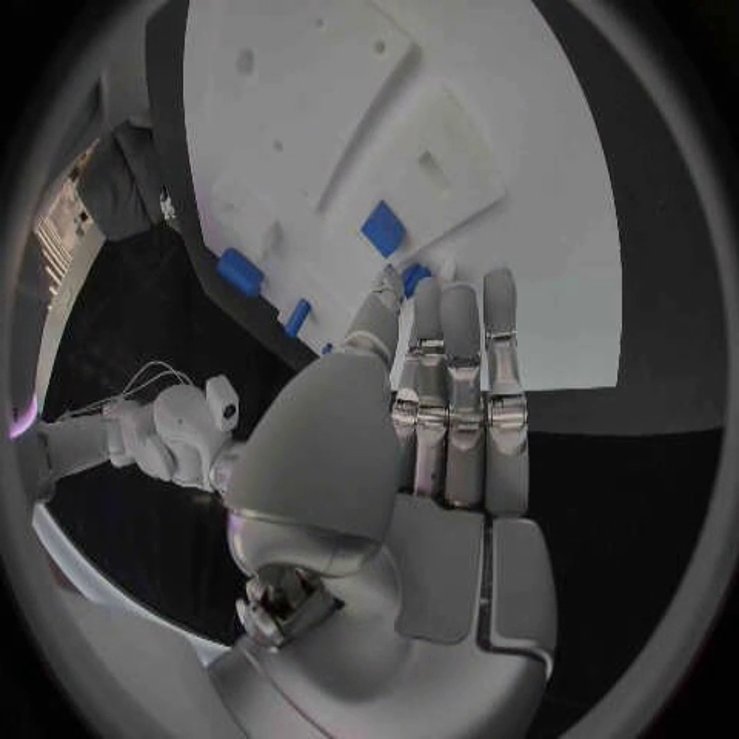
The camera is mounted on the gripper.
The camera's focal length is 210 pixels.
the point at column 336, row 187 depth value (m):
0.116
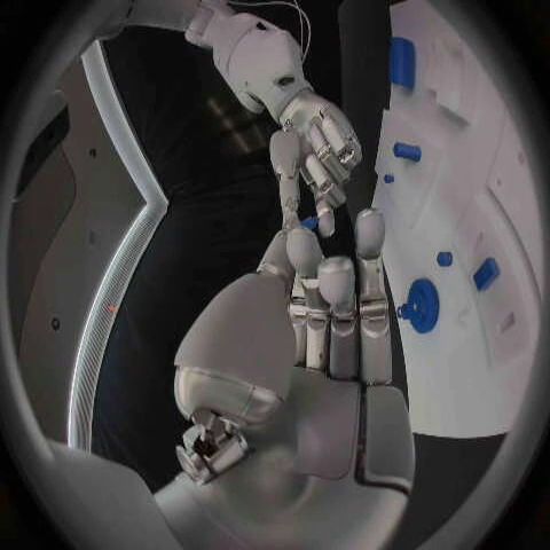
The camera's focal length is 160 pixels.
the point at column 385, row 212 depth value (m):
0.267
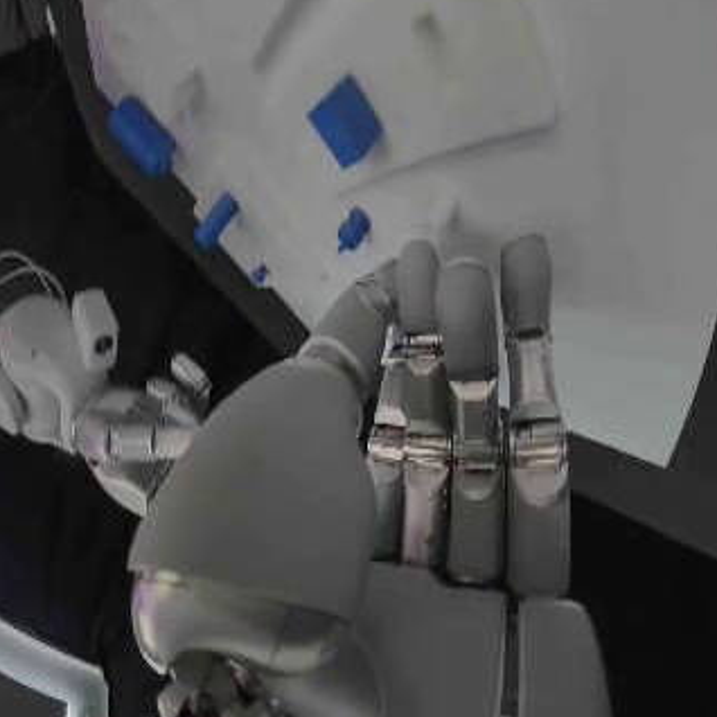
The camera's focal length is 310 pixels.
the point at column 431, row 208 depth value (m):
0.115
